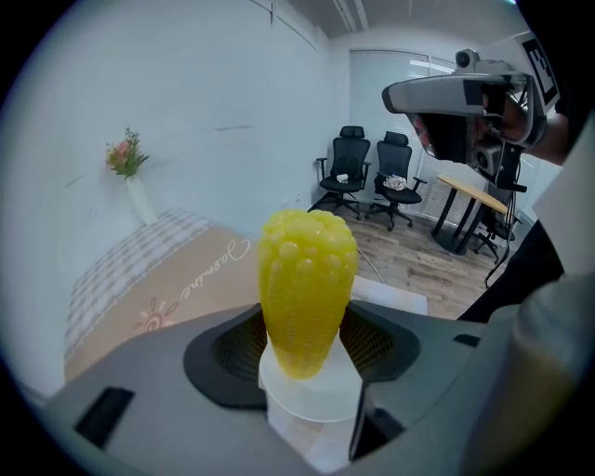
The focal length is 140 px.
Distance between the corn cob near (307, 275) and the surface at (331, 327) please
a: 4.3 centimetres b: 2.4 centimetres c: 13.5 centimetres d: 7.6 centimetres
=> a
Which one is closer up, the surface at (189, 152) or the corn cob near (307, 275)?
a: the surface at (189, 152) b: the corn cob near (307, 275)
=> b
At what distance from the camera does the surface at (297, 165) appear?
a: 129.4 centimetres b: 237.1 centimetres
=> a
